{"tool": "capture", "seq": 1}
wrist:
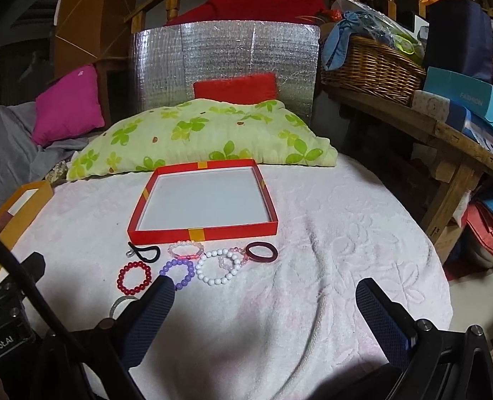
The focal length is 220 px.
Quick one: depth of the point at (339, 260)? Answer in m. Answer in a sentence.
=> The camera sees the point at (339, 260) at a depth of 0.325 metres.
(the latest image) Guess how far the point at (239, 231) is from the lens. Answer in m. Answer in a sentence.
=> The picture puts the point at (239, 231) at a depth of 0.358 metres.
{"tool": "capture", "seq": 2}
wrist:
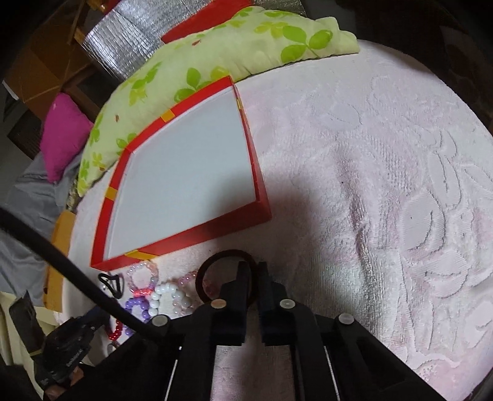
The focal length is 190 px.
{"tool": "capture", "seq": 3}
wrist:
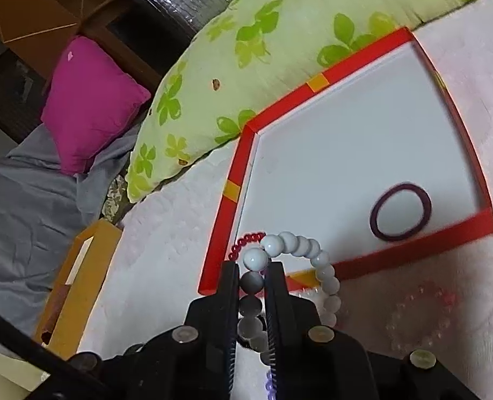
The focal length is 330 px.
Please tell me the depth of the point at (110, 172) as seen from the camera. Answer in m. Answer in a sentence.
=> The point at (110, 172) is at a depth of 0.837 metres.
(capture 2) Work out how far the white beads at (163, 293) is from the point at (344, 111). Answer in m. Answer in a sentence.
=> Going straight from the white beads at (163, 293) to the point at (344, 111) covers 0.269 metres.
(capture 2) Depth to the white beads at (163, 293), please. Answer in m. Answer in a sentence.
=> The range from the camera to the white beads at (163, 293) is 0.160 metres.
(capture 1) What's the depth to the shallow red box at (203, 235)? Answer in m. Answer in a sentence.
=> The depth of the shallow red box at (203, 235) is 0.355 metres.
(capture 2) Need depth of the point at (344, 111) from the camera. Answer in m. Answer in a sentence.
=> The distance between the lens and the point at (344, 111) is 0.168 metres.
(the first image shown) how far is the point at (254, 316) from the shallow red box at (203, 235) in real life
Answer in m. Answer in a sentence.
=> The actual distance between the shallow red box at (203, 235) and the point at (254, 316) is close to 0.160 metres.
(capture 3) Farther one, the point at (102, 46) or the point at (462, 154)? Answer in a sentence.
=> Of the point at (102, 46) and the point at (462, 154), the camera is farther from the point at (102, 46).
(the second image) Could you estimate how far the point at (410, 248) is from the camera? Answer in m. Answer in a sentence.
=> From the lens, the point at (410, 248) is about 0.094 metres away.
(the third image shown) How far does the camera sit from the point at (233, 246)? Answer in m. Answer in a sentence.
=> The point at (233, 246) appears at a camera distance of 0.354 metres.
